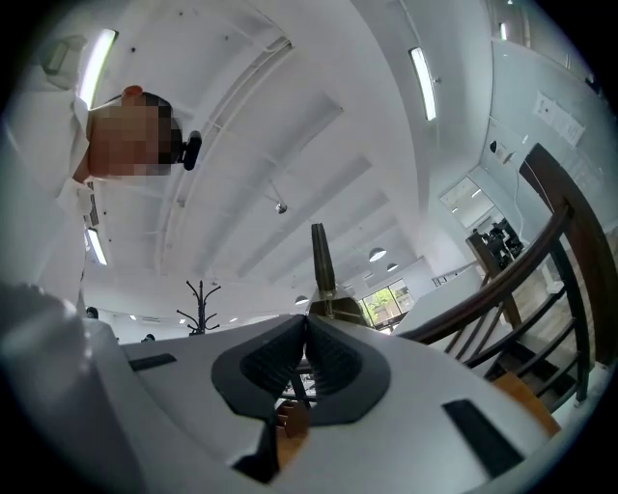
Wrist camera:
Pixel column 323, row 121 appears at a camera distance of 6ft.
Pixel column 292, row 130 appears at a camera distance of 6ft.
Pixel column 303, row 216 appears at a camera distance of 11ft.
